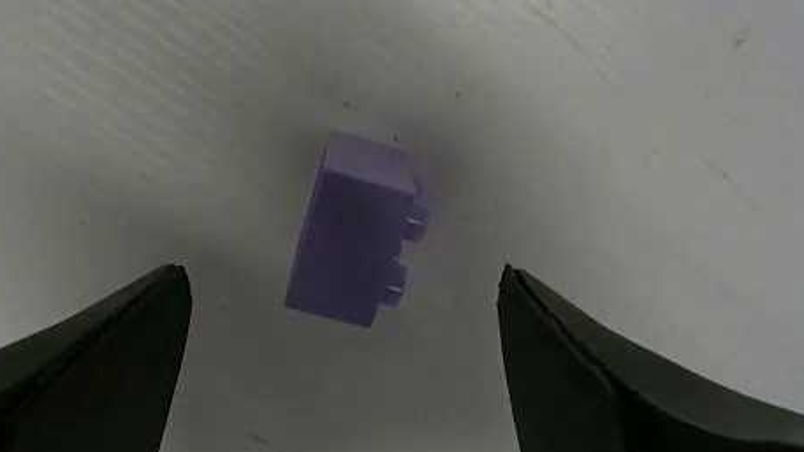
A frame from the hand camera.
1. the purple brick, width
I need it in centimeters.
2.0 cm or so.
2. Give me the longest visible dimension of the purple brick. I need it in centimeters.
Looks like 4.1 cm.
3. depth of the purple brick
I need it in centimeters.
Maybe 14.0 cm.
